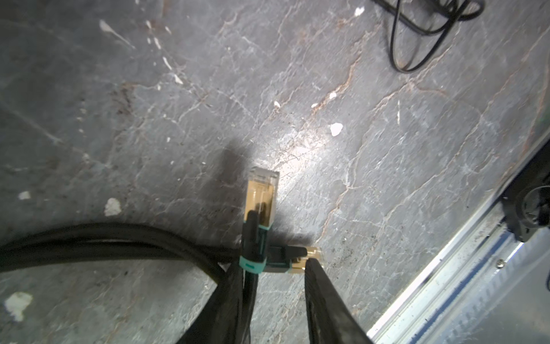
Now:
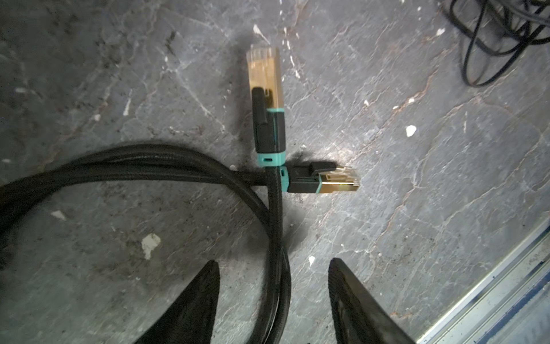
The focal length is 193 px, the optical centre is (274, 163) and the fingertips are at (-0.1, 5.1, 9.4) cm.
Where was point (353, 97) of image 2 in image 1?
[258, 99]
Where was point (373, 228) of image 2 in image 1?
[306, 237]
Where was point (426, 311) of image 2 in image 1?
[375, 303]
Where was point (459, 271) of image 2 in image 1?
[405, 261]
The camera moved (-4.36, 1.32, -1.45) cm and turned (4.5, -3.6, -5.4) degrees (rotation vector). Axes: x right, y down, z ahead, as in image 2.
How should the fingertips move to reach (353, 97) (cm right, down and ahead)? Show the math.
Match in image 1: (258, 99)
Lens distortion: small
Corrected for the turn = (258, 99) rotated by (-4.5, 3.6, 5.4) degrees = (276, 115)
Parallax in x = 276 - 353 = -77 px
Pixels from centre = 276 - 274 = 2 px
Depth = (focal length × move right - pixels from centre × move ahead) / parallax = (193 × (-4.36) - 2 × (-1.45)) / (-77) = (-841.48 - (-2.9)) / (-77) = -838.58 / (-77) = 10.9 cm
Right of the camera ≈ 4.5 cm
Down from the camera ≈ -3.5 cm
From the fingertips = (right, down, depth) - fingertips = (4.5, -3.5, 10.9) - (-0.1, 5.1, 9.4) = (4.6, -8.6, 1.5) cm
Is that point where the fingertips would close? no
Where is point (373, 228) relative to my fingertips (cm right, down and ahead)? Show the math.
Match in image 1: (306, 237)
Lens distortion: small
Corrected for the turn = (306, 237) rotated by (-4.5, 3.6, 5.4) degrees = (312, 259)
Parallax in x = 312 - 373 = -61 px
Pixels from centre = 312 - 274 = 38 px
Depth = (focal length × move right - pixels from centre × move ahead) / parallax = (193 × (-4.36) - 38 × (-1.45)) / (-61) = (-841.48 - (-55.1)) / (-61) = -786.38 / (-61) = 12.9 cm
Right of the camera ≈ 6.7 cm
Down from the camera ≈ 4.1 cm
From the fingertips = (right, down, depth) - fingertips = (6.7, 4.1, 12.9) - (-0.1, 5.1, 9.4) = (6.8, -1.0, 3.5) cm
Is that point where the fingertips would close? no
